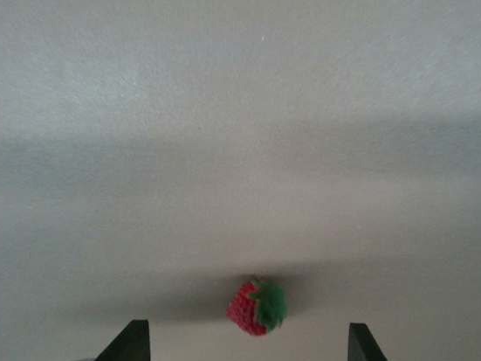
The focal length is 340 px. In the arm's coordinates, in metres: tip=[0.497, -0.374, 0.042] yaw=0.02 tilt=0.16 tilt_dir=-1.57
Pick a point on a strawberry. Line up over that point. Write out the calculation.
Strawberry: at (257, 308)
Spot straight below the gripper: (252, 315)
Error right in the image: about 0.003 m
Error up in the image: about 0.003 m
Image right, in the arm's axes = (cos(yaw), sin(yaw)) = (cos(0.02), sin(0.02)) = (1.000, 0.020)
Image up, in the arm's axes = (-sin(yaw), cos(yaw)) = (-0.020, 1.000)
Move = error right * image right + error up * image up = 0.003 * (1.000, 0.020) + 0.003 * (-0.020, 1.000) = (0.003, 0.003) m
Target = tip + move = (0.497, -0.374) + (0.003, 0.003) = (0.500, -0.371) m
Distance to move = sqrt(0.003^2 + 0.003^2) = 0.004 m
Already lined up (within 0.02 m)? 0.004 < 0.02, so yes
